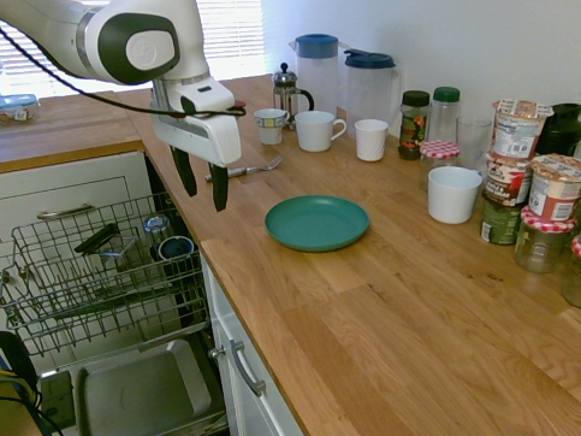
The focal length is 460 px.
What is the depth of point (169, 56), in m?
0.614
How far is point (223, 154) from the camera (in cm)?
69.1
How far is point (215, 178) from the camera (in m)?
0.749
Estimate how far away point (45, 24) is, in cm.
59.9
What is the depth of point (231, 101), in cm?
68.6
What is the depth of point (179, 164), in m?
0.813
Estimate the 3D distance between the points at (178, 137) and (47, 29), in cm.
22.3
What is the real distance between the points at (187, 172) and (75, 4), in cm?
29.2
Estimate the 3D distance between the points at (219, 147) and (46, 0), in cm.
27.6
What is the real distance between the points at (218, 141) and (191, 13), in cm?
17.4
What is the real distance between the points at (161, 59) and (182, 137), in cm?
16.0
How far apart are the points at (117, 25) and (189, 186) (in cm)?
31.5
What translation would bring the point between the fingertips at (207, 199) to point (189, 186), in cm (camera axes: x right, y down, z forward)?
-3.5, -2.5, 0.9
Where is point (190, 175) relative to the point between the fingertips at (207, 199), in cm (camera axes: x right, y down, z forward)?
-3.1, -4.3, 0.3
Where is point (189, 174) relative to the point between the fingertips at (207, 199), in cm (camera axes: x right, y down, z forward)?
-3.2, -4.5, 0.0
